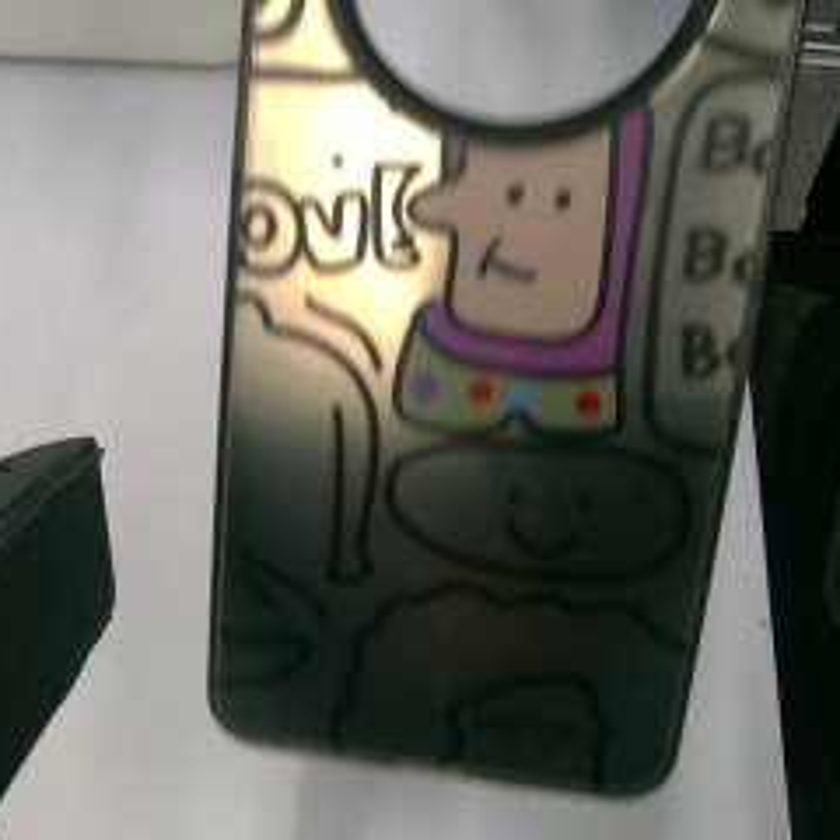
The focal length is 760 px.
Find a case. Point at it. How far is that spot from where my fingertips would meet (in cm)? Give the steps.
Where the fingertips would meet: pixel (453, 470), depth ≈ 11.4 cm
Case: pixel (505, 435), depth ≈ 11.7 cm
Ahead = object depth − fingertip depth = 11.7 − 11.4 = 0.3 cm
Right of the fingertips ≈ 0.8 cm
Down from the fingertips ≈ -0.5 cm
Straight-line distance = √(ahead² + right² + down²) = √(0.3² + 0.8² + (-0.5)²) = 1.0 cm
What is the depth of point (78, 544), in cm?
7.9
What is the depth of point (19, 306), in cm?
22.3
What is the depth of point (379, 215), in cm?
11.3
